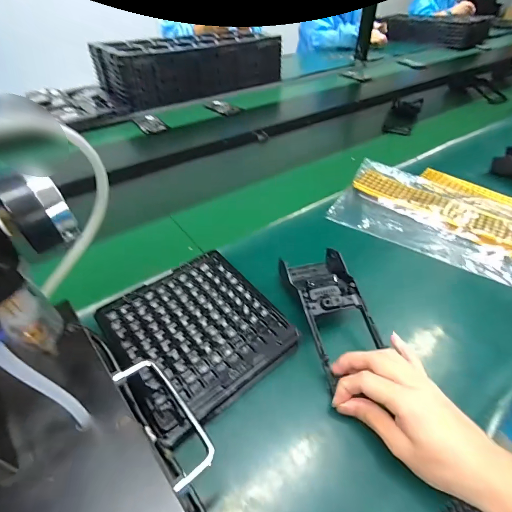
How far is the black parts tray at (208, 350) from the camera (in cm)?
33.9
